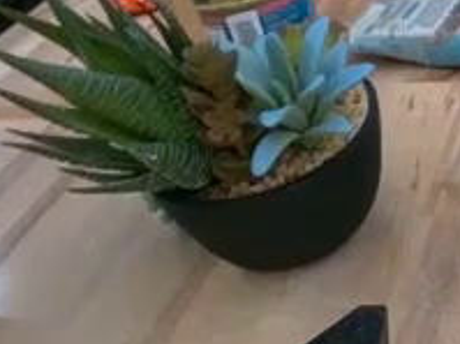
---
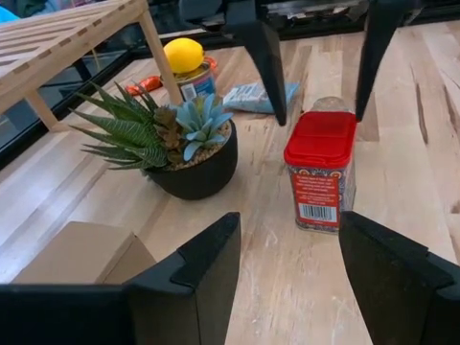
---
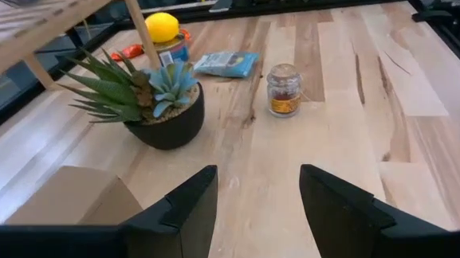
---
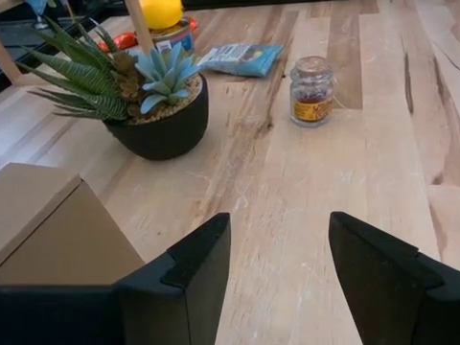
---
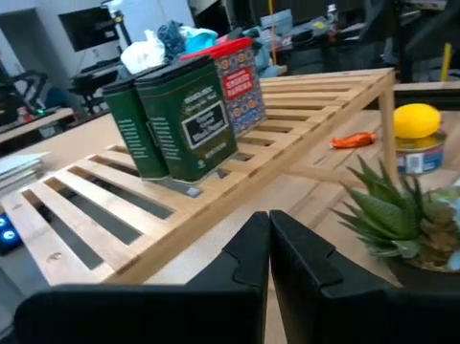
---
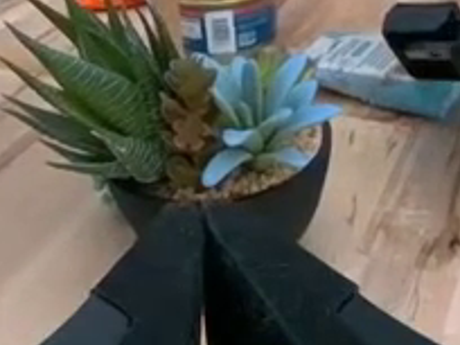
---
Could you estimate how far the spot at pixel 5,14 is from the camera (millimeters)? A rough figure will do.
Roughly 643 millimetres.

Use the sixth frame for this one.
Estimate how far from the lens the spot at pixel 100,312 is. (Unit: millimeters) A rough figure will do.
That's 71 millimetres.

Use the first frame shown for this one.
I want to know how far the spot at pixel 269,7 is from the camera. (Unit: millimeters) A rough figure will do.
About 486 millimetres from the camera.

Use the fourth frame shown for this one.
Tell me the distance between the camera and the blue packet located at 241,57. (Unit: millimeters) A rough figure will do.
Looks like 406 millimetres.

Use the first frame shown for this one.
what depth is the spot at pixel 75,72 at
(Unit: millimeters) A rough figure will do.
Depth: 294 millimetres.

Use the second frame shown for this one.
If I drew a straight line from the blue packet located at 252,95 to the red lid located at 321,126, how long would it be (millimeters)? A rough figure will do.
221 millimetres or so.

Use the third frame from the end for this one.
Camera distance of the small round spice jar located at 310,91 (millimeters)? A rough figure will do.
Roughly 289 millimetres from the viewpoint.

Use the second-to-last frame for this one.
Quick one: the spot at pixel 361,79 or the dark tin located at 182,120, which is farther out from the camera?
It would be the spot at pixel 361,79.

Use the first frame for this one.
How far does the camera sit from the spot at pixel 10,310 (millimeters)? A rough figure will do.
381 millimetres, roughly.

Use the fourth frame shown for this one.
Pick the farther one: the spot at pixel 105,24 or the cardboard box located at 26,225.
I think the spot at pixel 105,24.

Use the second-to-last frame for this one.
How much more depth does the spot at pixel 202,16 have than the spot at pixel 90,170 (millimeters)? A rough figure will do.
Just about 3923 millimetres.

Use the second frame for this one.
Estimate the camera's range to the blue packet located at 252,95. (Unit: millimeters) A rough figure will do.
Roughly 445 millimetres from the viewpoint.

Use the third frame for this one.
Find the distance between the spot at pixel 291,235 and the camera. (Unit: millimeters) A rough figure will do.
Somewhere near 219 millimetres.

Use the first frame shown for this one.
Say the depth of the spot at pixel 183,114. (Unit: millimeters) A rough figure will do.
The camera is 289 millimetres from the spot at pixel 183,114.

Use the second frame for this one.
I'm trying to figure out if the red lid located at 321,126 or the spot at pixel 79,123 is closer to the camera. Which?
The red lid located at 321,126, I think.

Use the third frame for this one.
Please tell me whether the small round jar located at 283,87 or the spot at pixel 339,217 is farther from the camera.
The small round jar located at 283,87 is further away.

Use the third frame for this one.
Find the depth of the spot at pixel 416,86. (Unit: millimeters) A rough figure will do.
It's 340 millimetres away.

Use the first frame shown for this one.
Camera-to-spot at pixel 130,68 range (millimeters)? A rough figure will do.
298 millimetres, roughly.

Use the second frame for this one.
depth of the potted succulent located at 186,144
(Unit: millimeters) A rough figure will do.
I'd say 278 millimetres.

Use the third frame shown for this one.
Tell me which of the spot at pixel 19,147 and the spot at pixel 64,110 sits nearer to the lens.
The spot at pixel 19,147 is nearer the lens.

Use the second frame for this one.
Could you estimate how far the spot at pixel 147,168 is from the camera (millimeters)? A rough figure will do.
About 304 millimetres.

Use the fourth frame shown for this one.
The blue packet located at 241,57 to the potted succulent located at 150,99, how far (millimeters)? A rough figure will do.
My estimate is 199 millimetres.

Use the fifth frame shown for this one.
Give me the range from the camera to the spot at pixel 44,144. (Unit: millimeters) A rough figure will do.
It's 1534 millimetres away.

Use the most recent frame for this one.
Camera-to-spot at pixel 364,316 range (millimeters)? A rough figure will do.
Close to 73 millimetres.

